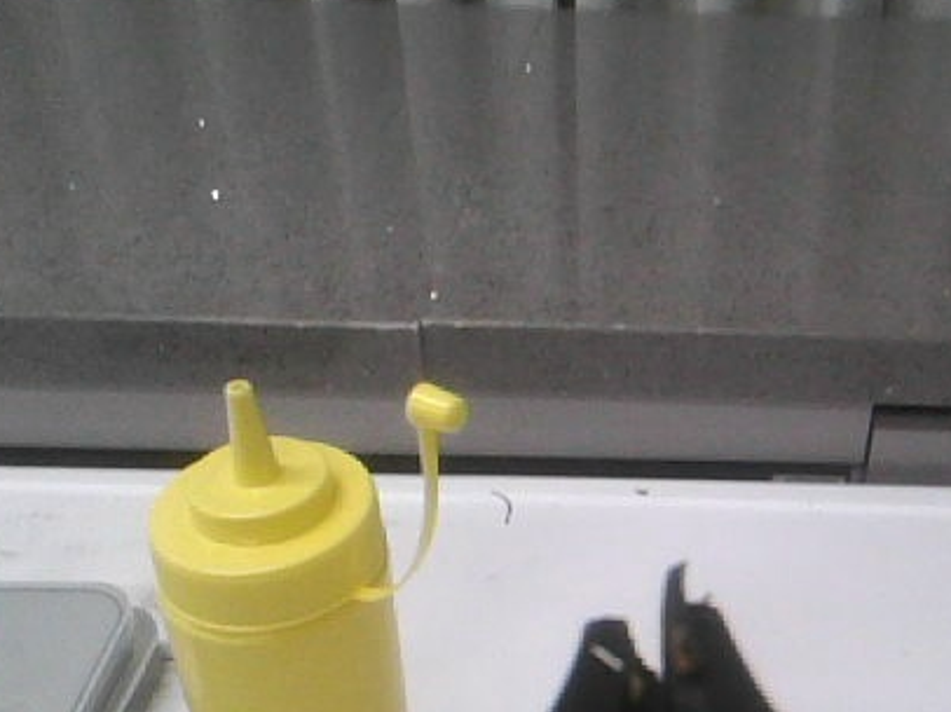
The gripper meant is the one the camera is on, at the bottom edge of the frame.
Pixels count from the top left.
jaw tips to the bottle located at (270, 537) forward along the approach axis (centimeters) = 17
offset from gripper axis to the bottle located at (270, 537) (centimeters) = left 10 and down 7
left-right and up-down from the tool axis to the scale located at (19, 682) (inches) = left 9 and down 7
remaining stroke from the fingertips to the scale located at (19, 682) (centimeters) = 26
